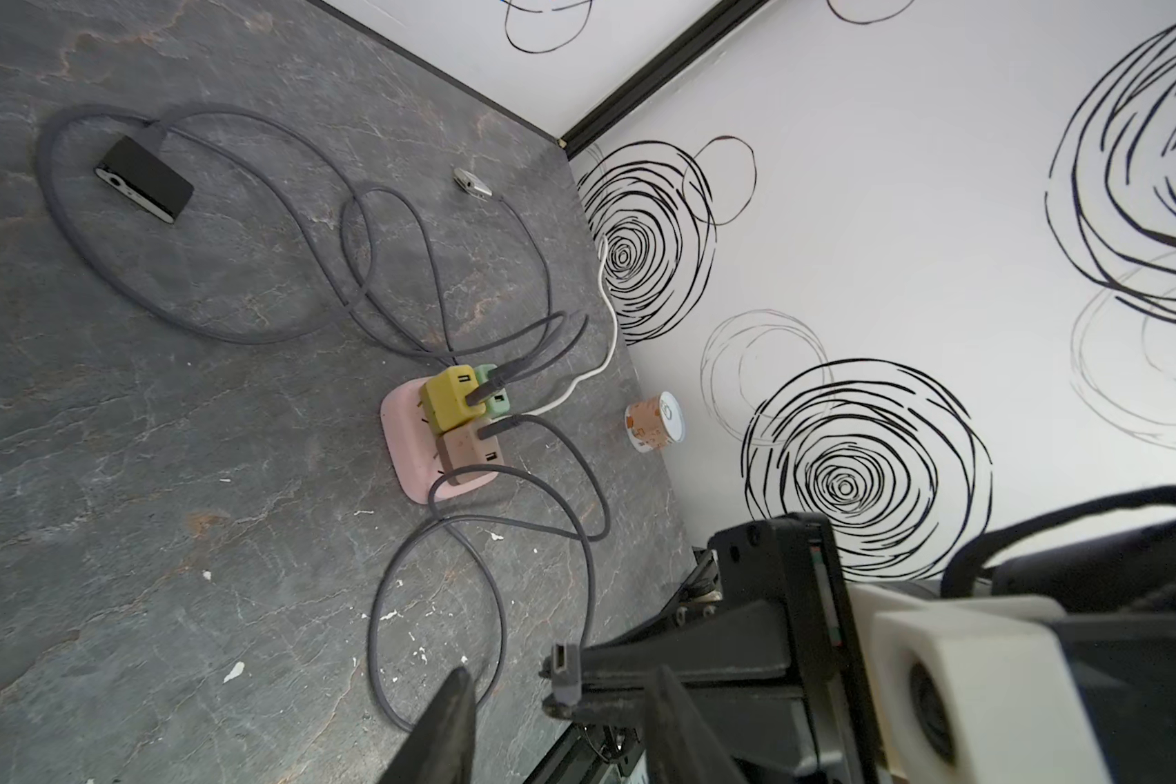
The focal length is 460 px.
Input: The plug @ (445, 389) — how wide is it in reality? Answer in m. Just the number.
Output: 0.049
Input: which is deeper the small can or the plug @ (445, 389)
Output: small can
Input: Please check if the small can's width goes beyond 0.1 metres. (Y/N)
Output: N
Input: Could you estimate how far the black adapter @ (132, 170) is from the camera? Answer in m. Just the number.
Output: 0.282
